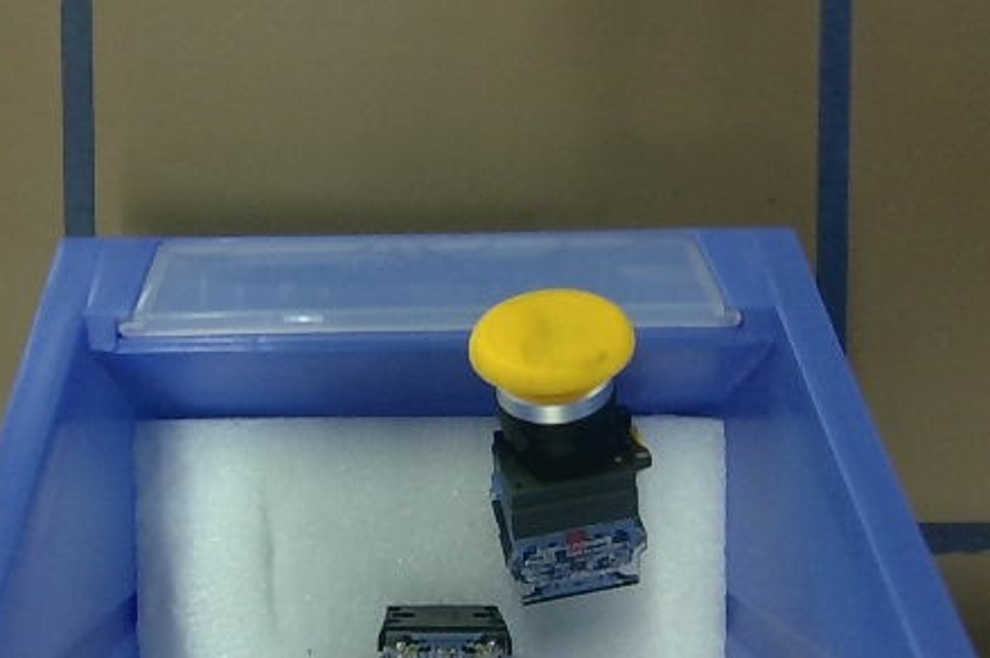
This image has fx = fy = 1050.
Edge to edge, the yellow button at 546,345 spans 3.7 cm.
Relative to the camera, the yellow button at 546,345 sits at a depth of 24.4 cm.
